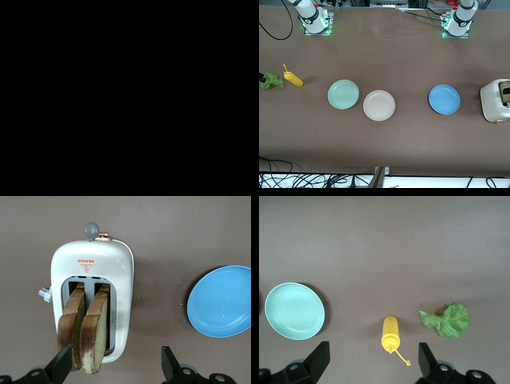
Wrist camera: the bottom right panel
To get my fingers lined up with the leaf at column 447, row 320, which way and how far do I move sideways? 22 centimeters right, approximately.
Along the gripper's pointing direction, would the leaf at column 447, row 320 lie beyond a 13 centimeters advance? Yes.
